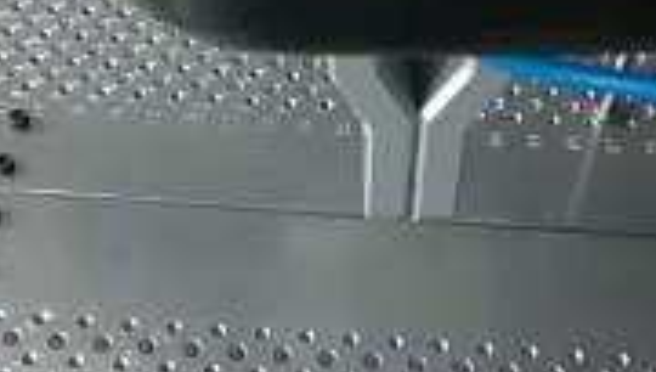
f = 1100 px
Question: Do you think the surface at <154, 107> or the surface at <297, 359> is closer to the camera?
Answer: The surface at <297, 359>.

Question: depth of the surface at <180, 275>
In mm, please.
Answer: About 518 millimeters.

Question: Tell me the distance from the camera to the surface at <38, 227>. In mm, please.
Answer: About 533 millimeters.

